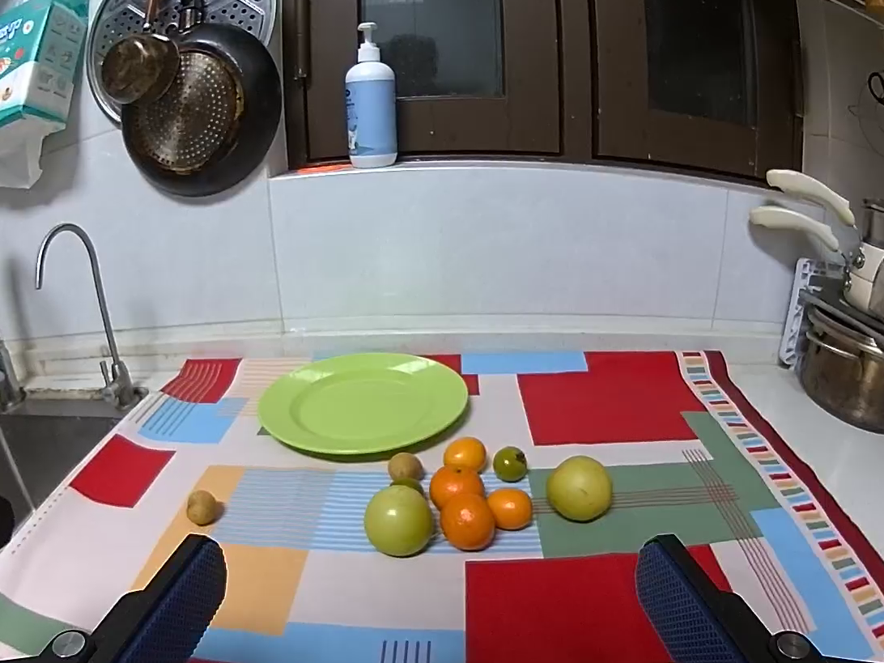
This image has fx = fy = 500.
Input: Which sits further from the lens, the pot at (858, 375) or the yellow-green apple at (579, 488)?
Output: the pot
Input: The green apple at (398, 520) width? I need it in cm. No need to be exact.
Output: 5 centimeters
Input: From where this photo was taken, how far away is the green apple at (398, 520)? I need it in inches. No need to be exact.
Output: 13 inches
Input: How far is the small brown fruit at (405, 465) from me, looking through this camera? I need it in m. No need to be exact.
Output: 0.40 meters
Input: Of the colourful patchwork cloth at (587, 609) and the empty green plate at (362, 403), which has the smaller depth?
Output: the colourful patchwork cloth
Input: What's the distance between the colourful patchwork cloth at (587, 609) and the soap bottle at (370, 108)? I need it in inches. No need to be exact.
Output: 22 inches
